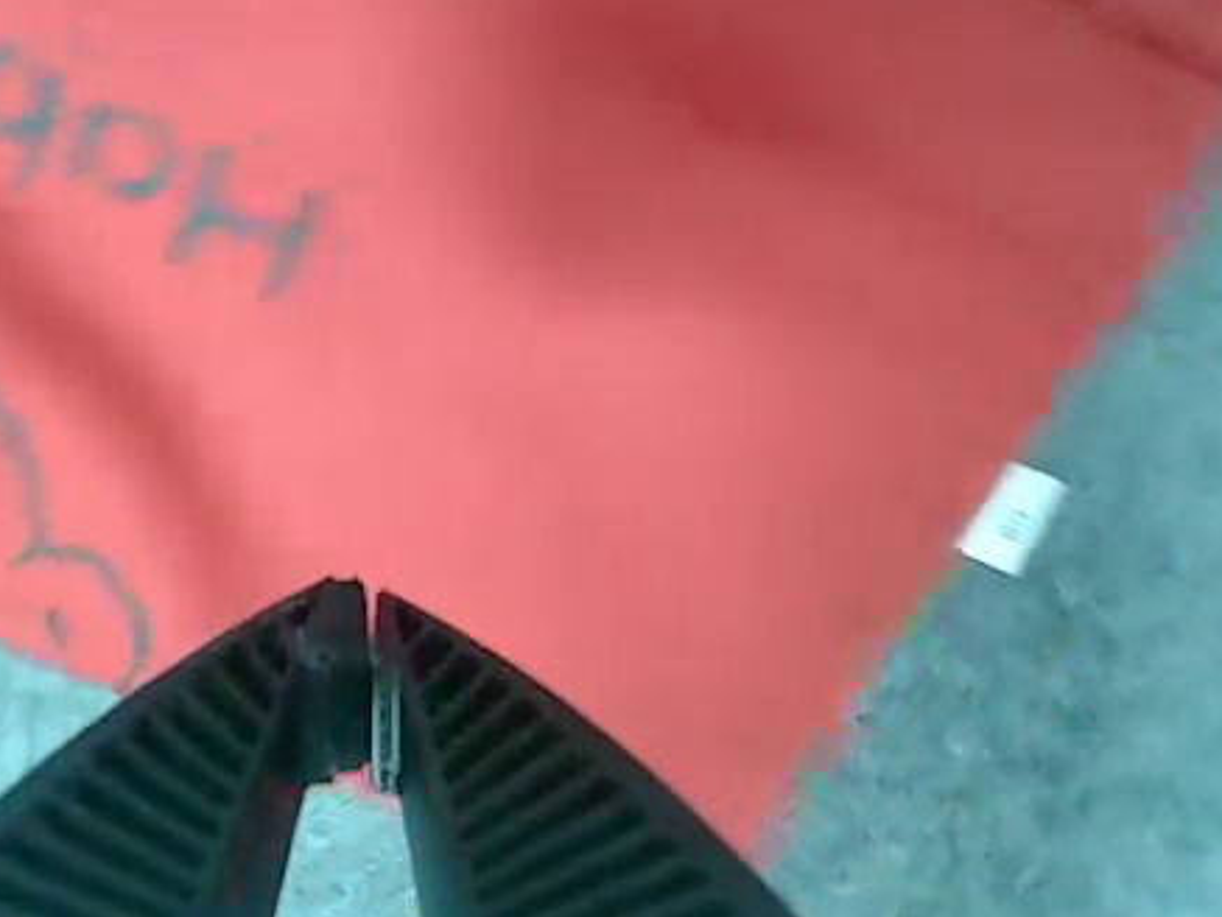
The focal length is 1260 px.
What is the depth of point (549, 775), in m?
0.103
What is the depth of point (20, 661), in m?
0.212
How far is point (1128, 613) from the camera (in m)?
0.200
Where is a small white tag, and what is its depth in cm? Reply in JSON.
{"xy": [1010, 518], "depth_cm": 19.5}
